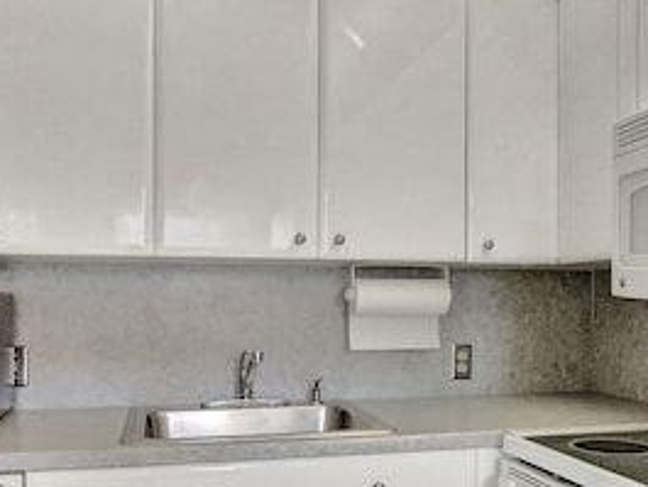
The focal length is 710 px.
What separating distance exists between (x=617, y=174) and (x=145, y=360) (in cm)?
141

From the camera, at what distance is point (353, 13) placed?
200cm

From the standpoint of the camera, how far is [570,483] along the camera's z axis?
4.66ft

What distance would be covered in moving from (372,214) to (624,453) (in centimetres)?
89

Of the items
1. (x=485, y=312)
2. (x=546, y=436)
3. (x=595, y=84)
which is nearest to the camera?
(x=546, y=436)

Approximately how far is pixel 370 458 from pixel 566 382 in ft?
3.38

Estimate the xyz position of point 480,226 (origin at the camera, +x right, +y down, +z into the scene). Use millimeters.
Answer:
(455, -45, 2041)

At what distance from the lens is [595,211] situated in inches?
75.1

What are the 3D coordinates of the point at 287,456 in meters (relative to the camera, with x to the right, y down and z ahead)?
(-0.08, 0.49, 1.62)

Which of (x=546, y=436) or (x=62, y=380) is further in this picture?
(x=62, y=380)

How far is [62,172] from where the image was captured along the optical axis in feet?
5.98

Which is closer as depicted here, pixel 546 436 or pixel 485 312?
pixel 546 436

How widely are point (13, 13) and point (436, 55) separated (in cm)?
110

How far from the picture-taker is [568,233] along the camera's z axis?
203 cm

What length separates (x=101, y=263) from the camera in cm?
211

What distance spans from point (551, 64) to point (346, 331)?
3.33 feet

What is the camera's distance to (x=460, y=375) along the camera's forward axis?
2327 mm

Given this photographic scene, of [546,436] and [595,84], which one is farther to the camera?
[595,84]

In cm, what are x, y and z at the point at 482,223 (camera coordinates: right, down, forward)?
(46, -5, 204)

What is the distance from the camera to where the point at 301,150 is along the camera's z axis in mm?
1944

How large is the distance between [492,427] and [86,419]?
1060 millimetres

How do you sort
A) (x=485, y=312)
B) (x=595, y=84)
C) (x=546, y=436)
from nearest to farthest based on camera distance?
(x=546, y=436)
(x=595, y=84)
(x=485, y=312)

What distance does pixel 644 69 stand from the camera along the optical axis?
5.64 ft
